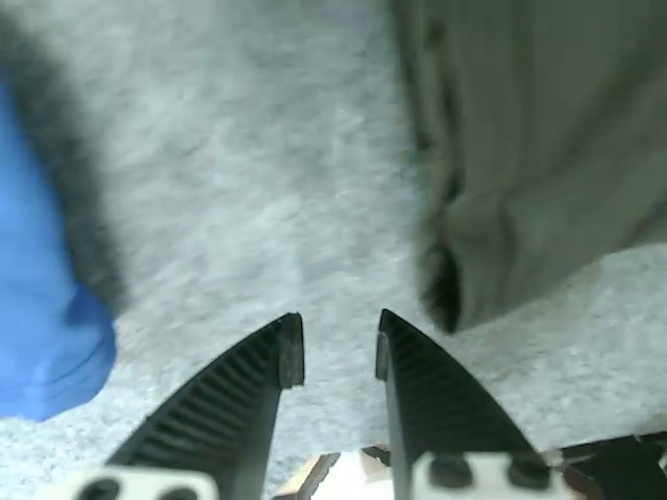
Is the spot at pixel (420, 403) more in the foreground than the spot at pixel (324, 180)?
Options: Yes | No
Yes

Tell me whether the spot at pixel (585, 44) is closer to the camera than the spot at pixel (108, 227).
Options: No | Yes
Yes

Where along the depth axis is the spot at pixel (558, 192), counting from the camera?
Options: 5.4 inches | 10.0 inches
5.4 inches

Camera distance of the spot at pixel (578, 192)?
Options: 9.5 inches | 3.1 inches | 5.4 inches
5.4 inches

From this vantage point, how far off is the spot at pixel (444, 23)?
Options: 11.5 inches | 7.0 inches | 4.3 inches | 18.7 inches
4.3 inches

